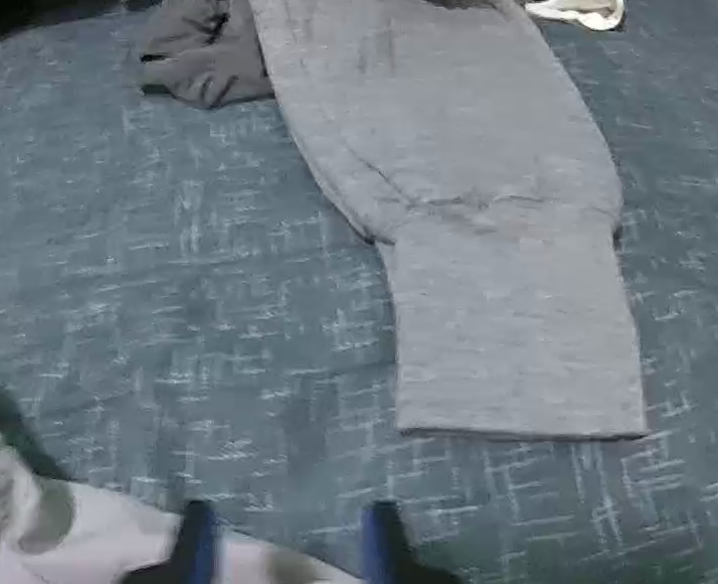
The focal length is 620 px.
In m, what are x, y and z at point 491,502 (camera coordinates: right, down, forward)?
(0.039, 0.059, 0.167)

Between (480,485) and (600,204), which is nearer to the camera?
(480,485)

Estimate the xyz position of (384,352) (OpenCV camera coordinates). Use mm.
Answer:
(9, 20, 204)

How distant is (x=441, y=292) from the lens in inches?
8.01

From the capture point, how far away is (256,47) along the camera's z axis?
1.051 feet

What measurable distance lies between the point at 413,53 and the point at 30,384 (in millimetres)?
242

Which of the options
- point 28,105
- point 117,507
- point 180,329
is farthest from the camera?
point 28,105

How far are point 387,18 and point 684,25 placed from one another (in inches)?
8.73

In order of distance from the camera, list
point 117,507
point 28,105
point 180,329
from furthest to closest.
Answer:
point 28,105, point 180,329, point 117,507

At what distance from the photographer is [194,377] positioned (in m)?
0.203

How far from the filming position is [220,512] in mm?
171

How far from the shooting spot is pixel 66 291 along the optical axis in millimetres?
237

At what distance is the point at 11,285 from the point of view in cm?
24.2

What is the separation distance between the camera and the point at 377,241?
0.234m

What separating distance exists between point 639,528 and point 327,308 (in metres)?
0.127

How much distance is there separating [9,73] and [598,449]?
0.432m

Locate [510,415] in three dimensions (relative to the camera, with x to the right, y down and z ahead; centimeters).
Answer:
(4.6, 3.6, 18.1)

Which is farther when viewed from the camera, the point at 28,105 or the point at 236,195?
the point at 28,105

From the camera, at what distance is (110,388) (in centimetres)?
20.3

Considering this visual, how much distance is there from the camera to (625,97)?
0.997 ft

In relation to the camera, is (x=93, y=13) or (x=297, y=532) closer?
(x=297, y=532)

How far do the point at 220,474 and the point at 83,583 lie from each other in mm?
53

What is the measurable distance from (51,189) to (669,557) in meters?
0.305
